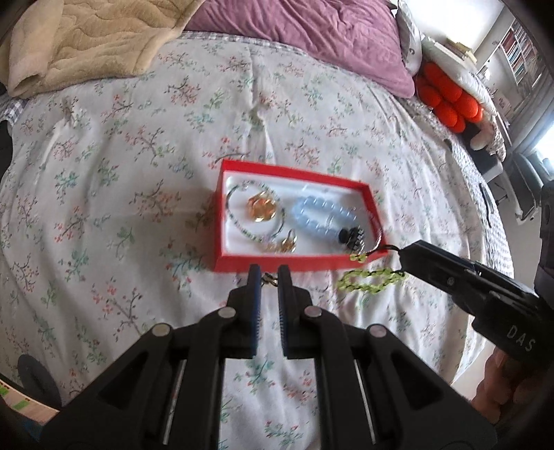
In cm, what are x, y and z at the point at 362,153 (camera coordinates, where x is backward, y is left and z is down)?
(-34.5, -16.9, -11.6)

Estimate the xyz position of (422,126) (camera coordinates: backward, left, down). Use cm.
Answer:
(-52.1, -51.0, -30.5)

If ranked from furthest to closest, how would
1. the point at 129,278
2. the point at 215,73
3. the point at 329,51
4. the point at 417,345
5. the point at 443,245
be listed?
the point at 329,51 → the point at 443,245 → the point at 215,73 → the point at 417,345 → the point at 129,278

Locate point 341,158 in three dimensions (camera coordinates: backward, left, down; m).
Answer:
(-0.323, -0.119, -0.098)

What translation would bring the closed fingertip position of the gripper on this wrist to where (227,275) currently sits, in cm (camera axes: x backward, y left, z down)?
(-7.0, 4.0, 2.1)

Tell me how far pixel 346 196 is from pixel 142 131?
0.278m

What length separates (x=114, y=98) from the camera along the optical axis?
23.8 cm

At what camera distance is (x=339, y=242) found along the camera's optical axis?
205mm

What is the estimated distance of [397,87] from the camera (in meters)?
0.559

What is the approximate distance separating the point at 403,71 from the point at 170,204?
0.869 meters

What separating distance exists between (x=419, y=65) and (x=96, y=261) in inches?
45.86

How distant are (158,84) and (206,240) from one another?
0.266 m

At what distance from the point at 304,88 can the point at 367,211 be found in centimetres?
25.6

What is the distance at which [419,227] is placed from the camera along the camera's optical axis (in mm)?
325

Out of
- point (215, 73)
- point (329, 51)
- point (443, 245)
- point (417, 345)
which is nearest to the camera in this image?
point (417, 345)

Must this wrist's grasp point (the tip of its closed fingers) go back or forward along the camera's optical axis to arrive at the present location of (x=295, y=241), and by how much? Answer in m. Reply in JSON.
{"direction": "forward", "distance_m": 0.069}

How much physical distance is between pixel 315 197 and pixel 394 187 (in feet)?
0.732

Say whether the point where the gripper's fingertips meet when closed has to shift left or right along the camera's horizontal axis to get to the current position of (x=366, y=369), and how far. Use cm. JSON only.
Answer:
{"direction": "right", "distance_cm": 3.6}

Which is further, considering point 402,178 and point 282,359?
point 402,178

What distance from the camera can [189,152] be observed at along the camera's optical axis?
24.0 centimetres

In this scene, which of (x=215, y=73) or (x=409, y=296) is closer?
(x=409, y=296)

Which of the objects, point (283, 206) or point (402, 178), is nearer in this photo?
point (283, 206)

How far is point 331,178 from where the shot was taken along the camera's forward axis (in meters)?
0.228

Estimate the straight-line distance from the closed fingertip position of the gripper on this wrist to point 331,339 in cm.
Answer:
7.1

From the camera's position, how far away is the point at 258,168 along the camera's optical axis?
0.668ft

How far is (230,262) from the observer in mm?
166

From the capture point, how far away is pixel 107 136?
0.228 m
